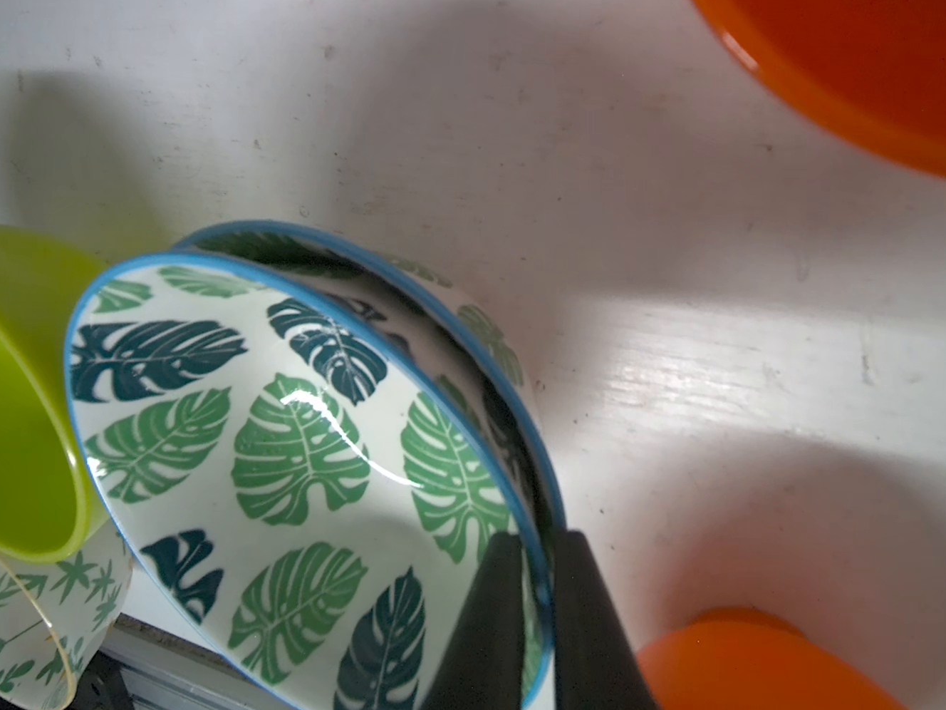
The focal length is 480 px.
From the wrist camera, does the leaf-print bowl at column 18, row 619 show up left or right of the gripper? Left.
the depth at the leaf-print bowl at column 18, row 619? Around 23.9 centimetres.
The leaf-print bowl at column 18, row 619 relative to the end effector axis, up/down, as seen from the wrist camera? Down: 15.8 centimetres.
